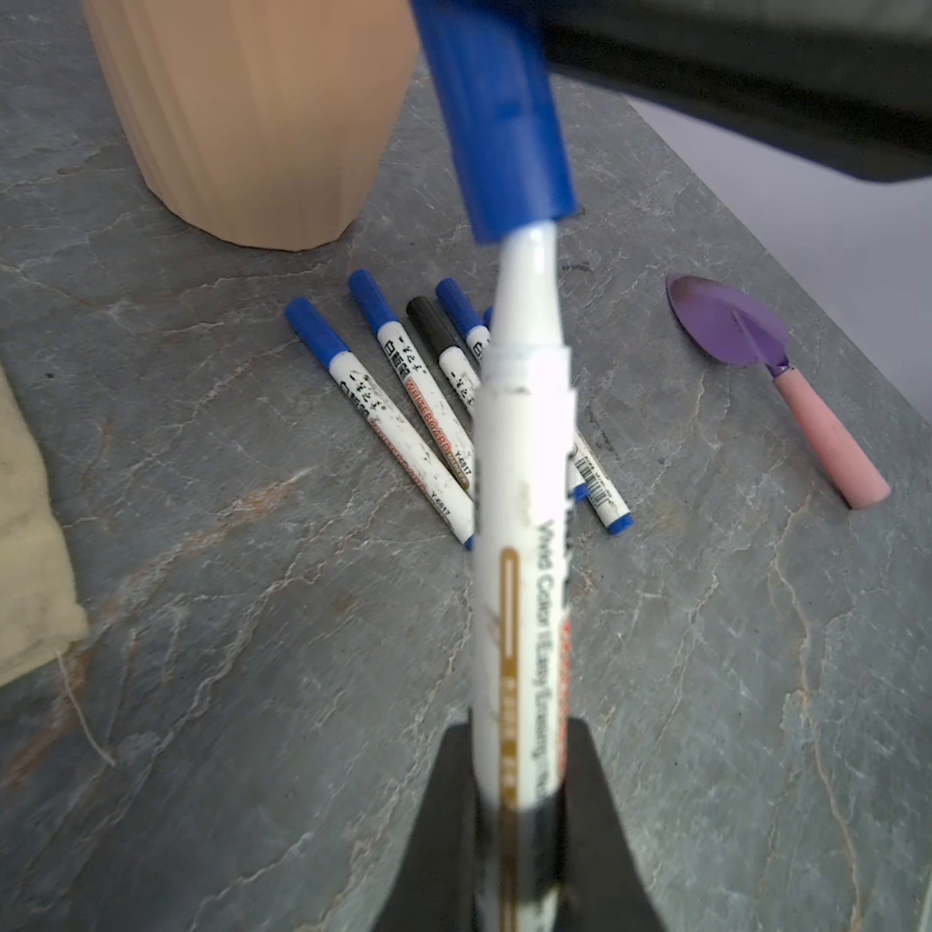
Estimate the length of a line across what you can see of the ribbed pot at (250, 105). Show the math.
Physical size ≈ 11.1 cm
Opposite edges: (122, 125), (394, 125)
Apparent size = 394 - 122 = 272 px
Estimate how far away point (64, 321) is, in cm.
20.8
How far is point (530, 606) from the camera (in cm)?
6.3
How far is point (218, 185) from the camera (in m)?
0.224
